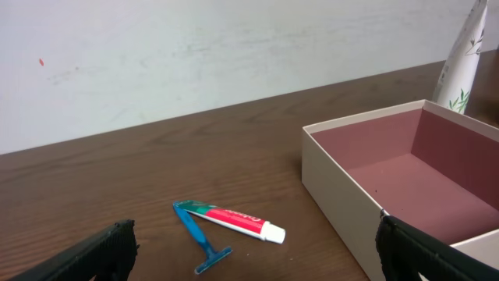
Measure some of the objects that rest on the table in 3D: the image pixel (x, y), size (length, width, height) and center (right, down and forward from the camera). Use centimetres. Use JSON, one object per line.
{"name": "red toothpaste tube", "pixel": [260, 229], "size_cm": [14.2, 1.8, 1.9], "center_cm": [-2.7, 9.8, 30.7]}

